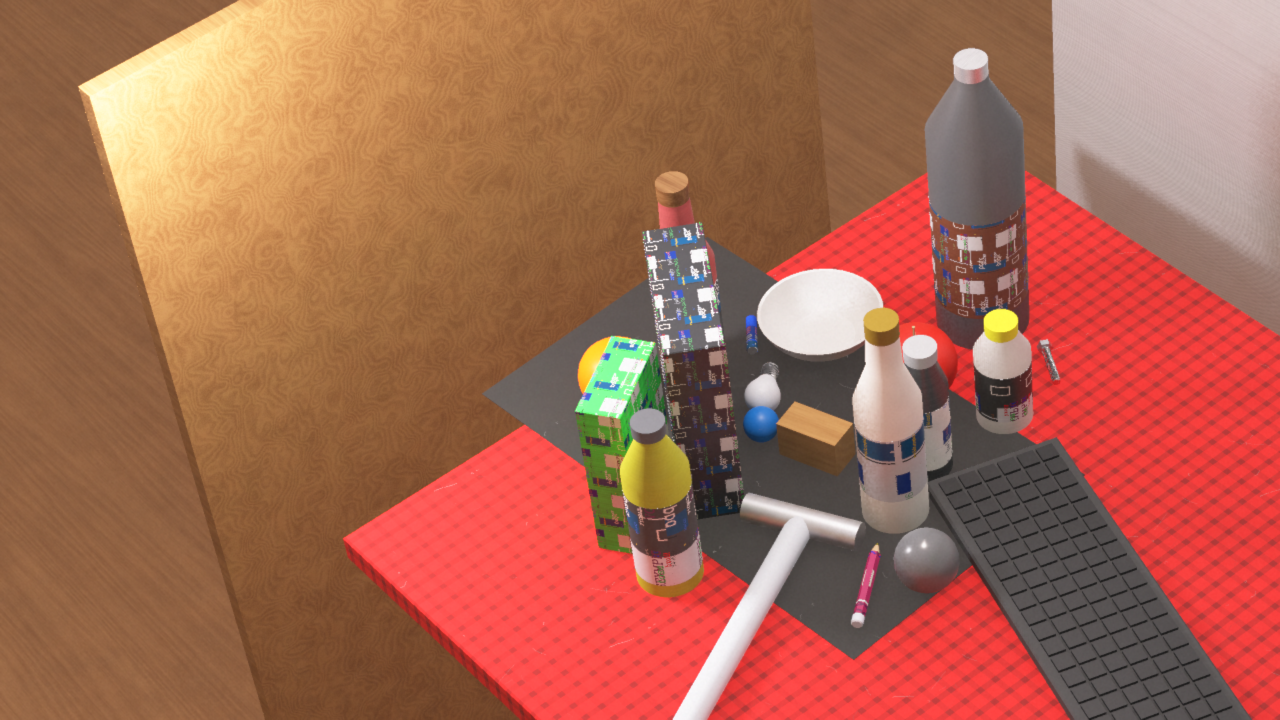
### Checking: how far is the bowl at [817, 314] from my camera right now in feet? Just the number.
9.8

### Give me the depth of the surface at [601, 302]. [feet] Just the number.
11.0

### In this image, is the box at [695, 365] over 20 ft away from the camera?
no

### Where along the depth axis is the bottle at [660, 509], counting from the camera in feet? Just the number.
8.8

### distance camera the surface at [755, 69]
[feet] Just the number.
10.9

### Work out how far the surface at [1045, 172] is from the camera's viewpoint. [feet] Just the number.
14.4

